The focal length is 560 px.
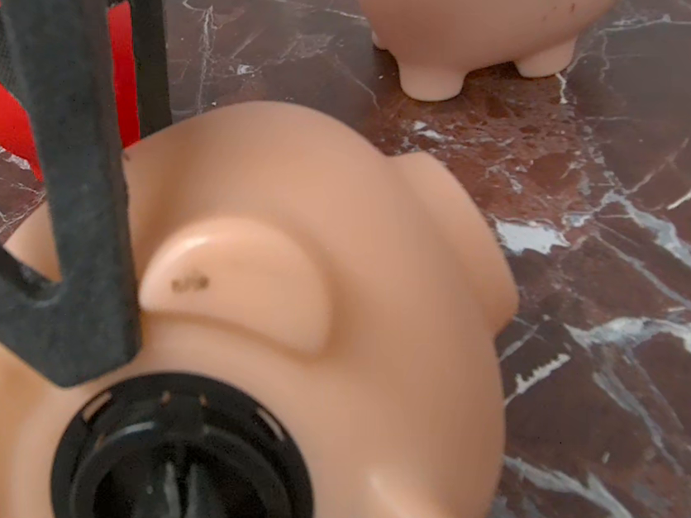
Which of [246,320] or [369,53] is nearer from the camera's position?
[246,320]

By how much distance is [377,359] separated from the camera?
0.095 meters

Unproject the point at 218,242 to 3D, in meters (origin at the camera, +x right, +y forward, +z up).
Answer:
(-0.019, 0.082, 0.002)

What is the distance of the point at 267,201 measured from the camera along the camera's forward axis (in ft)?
0.303

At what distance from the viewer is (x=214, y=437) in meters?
0.084

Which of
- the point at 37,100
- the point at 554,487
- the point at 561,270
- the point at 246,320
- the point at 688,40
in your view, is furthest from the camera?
the point at 688,40

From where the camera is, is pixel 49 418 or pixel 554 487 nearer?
pixel 49 418

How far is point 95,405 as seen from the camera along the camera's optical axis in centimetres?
8.5

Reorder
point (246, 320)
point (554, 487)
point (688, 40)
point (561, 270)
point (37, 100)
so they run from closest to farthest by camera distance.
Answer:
point (37, 100), point (246, 320), point (554, 487), point (561, 270), point (688, 40)

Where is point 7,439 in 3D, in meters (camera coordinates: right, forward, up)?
(-0.054, 0.084, -0.028)

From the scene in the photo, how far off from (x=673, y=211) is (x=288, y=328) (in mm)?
190

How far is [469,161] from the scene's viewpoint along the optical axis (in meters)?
0.256

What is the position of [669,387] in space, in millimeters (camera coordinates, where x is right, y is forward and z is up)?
(83, 195, -30)

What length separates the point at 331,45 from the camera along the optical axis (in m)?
0.322

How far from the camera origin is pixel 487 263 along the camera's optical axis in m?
0.124

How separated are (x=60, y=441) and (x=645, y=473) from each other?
15.1 centimetres

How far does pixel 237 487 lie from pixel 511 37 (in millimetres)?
221

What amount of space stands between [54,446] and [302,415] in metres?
0.040

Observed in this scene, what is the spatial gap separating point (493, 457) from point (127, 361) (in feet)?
0.223

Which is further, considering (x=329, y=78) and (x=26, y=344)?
(x=329, y=78)

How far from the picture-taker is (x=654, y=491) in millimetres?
177

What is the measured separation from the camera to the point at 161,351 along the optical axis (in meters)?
0.085

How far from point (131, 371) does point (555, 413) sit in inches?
5.40
